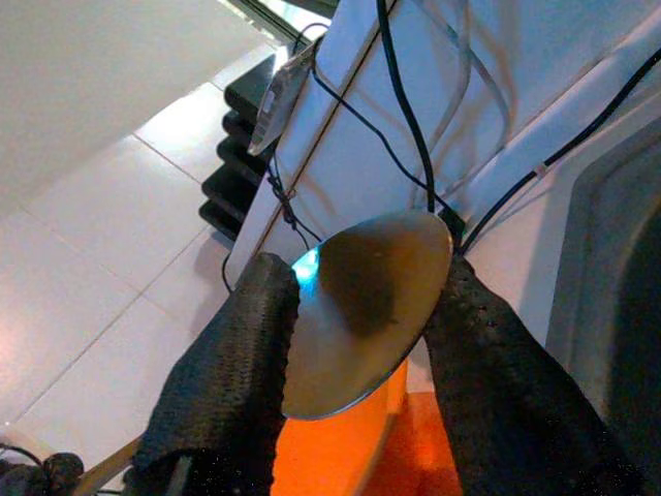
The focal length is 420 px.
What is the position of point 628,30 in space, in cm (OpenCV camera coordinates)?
(22.1, -15.6, 29.8)

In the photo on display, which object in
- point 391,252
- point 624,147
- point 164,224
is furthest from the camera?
point 164,224

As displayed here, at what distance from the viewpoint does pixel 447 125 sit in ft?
1.287

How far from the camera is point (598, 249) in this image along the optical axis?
0.248 m

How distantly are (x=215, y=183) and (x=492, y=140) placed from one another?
52.4 centimetres

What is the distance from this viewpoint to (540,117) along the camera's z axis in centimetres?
36.1

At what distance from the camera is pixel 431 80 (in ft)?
1.219

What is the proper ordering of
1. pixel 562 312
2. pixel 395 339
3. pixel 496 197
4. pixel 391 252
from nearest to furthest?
1. pixel 395 339
2. pixel 391 252
3. pixel 562 312
4. pixel 496 197

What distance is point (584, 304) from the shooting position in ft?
0.751

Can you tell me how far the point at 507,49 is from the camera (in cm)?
33.5

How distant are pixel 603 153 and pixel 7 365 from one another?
932 mm

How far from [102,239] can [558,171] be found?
33.06 inches

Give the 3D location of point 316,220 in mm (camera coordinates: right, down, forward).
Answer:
(-17, -33, 610)

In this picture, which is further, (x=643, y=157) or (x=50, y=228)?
(x=50, y=228)

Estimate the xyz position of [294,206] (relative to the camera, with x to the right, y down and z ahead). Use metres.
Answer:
(-0.050, -0.055, 0.615)

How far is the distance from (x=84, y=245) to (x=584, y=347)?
0.895 metres

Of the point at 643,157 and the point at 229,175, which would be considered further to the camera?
the point at 229,175

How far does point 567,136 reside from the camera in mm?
350

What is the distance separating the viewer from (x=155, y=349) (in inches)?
31.59

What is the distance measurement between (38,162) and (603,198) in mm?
1016

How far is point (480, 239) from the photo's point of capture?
41.2cm

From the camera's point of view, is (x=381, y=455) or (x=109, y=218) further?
(x=109, y=218)

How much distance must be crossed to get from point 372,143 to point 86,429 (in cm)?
71.0
